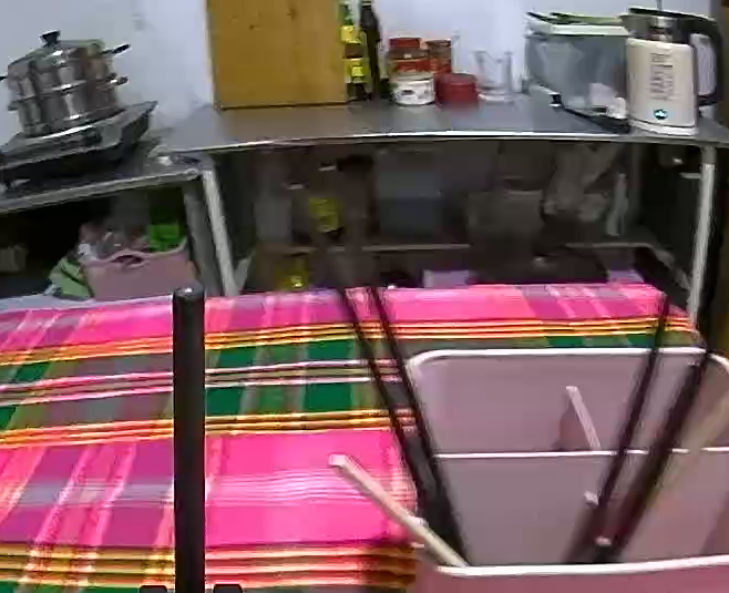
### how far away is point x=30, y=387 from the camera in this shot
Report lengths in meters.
Its depth is about 0.546 m.

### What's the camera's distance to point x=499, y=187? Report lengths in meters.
Approximately 1.649 m.

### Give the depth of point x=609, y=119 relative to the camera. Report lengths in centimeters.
131.1 cm or so.

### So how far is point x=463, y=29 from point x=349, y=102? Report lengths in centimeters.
About 35.1 cm apart.

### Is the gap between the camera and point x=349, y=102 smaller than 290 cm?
yes

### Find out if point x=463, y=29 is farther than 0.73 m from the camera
yes

